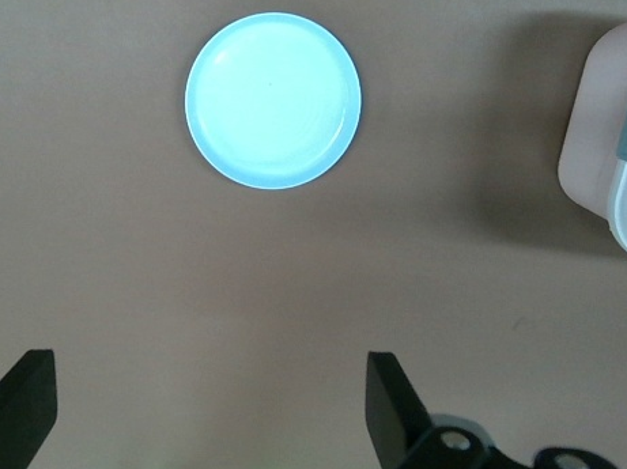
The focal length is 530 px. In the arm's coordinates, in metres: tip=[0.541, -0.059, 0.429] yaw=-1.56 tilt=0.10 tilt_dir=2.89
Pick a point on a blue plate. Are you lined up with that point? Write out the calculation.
Blue plate: pixel (274, 84)
Going straight down, the gripper lands at: (244, 166)
Offset right in the image ≈ 0.033 m
Offset up in the image ≈ 0.088 m
Image right, in the arm's axes = (cos(yaw), sin(yaw)) = (cos(-1.56), sin(-1.56)) = (0.011, -1.000)
Image up, in the arm's axes = (-sin(yaw), cos(yaw)) = (1.000, 0.011)
Move = offset right * image right + offset up * image up = 0.033 * (0.011, -1.000) + 0.088 * (1.000, 0.011) = (0.088, -0.032) m
New position = tip + move = (0.541, -0.059) + (0.088, -0.032) = (0.629, -0.091) m
Length of the move = sqrt(0.088^2 + (-0.032)^2) = 0.094 m
Lined up (within 0.02 m)? 0.094 >= 0.02, so no
